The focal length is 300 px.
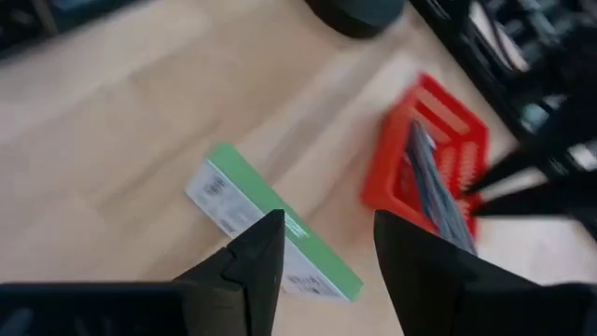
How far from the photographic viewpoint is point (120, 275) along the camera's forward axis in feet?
0.634

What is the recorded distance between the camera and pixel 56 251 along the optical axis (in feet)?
0.595

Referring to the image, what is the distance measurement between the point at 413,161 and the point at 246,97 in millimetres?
168

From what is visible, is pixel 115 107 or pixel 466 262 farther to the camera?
pixel 115 107

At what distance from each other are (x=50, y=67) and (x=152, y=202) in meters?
0.114

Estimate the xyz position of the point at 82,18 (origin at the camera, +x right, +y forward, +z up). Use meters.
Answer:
(-0.161, 0.222, 0.113)

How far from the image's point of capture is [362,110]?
0.333 metres

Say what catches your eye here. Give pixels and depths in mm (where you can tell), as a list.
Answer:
- green-and-white box (244, 203): 169 mm
- red basket (434, 153)

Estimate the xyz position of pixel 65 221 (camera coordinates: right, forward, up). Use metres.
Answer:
(-0.146, 0.187, -0.032)

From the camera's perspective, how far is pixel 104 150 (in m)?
0.207

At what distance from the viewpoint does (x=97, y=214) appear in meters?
0.196

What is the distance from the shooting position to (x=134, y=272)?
19.7 cm

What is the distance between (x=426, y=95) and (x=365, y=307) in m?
0.224

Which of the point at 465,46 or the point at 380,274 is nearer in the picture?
the point at 380,274

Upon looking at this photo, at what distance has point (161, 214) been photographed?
8.40 inches

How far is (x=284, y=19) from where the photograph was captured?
31.4cm

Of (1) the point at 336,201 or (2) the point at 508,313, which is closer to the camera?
(2) the point at 508,313

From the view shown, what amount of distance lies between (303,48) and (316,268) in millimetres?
235
